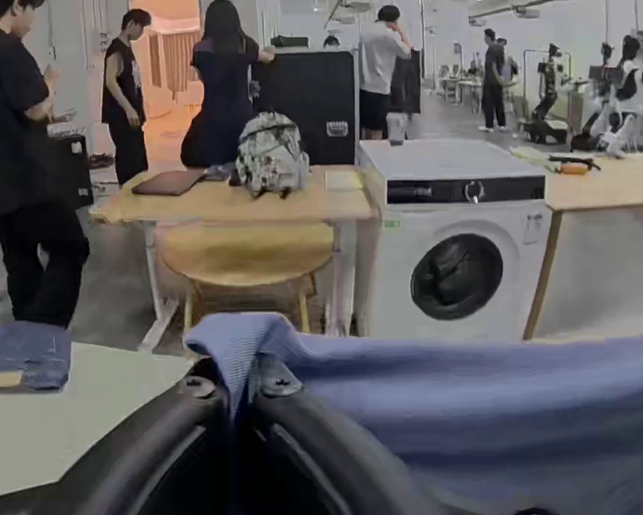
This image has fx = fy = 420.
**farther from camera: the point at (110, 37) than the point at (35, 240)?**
yes

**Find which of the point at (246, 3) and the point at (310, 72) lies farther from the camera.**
the point at (246, 3)

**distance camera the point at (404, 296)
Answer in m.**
~1.48 m

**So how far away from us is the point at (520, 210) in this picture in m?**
~1.34 m

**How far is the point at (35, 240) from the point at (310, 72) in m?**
~2.19 m

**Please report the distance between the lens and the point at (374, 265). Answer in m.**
~1.44 m

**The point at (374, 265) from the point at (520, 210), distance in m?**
~0.54 m

